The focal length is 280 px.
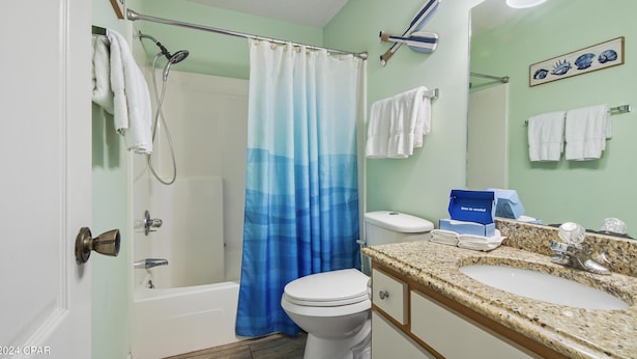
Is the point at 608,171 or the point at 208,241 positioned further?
the point at 208,241

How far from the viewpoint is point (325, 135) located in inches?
73.2

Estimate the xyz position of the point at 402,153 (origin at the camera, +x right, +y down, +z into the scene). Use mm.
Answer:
(442, -139, 1477)

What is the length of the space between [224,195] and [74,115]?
1.94 meters

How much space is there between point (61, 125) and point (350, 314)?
3.93 ft

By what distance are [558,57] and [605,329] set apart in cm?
85

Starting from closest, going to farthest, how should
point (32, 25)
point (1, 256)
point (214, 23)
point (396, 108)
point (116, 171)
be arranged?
1. point (1, 256)
2. point (32, 25)
3. point (116, 171)
4. point (396, 108)
5. point (214, 23)

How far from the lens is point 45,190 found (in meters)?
0.42

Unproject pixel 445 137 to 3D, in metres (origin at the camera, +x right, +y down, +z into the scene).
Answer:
(0.63, -0.21, 1.38)

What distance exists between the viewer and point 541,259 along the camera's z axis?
2.83 ft

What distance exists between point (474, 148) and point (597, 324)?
0.85m

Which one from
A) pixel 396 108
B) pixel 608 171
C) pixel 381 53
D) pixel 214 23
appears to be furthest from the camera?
pixel 214 23

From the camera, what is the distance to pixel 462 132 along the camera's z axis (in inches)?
50.9

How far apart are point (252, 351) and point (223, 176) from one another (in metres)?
1.34

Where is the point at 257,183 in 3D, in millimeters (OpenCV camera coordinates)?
(-373, 23, 1707)

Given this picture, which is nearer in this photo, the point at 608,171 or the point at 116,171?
the point at 608,171

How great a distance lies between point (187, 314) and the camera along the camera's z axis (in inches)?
63.7

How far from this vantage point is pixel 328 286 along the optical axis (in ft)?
4.51

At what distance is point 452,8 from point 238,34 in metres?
1.17

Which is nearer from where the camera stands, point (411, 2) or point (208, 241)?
point (411, 2)

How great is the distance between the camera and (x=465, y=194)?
112 cm

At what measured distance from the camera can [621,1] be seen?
79 centimetres

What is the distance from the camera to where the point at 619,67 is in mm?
789
